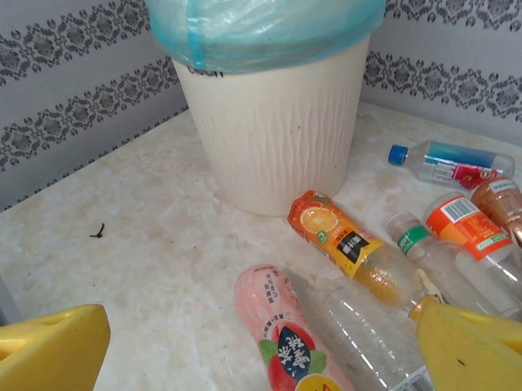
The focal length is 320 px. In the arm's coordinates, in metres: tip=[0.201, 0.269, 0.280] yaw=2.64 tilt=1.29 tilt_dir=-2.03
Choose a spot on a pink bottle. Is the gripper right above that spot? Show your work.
Pink bottle: at (281, 334)
Going straight down, the gripper lands: below the image
Gap right in the image ≈ -0.006 m
Gap up in the image ≈ 0.089 m
Image right, in the arm's axes = (cos(yaw), sin(yaw)) = (cos(2.64), sin(2.64)) = (-0.877, 0.481)
Image up, in the arm's axes = (-sin(yaw), cos(yaw)) = (-0.481, -0.877)
Move = gap right × image right + gap up × image up = -0.006 × (-0.877, 0.481) + 0.089 × (-0.481, -0.877) = (-0.038, -0.081) m
New position = tip + move = (0.201, 0.269) + (-0.038, -0.081) = (0.163, 0.188) m
Distance to move = √((-0.038)² + (-0.081)²) = 0.089 m
Lined up (within 0.02 m)? 0.089 ≥ 0.02, so no
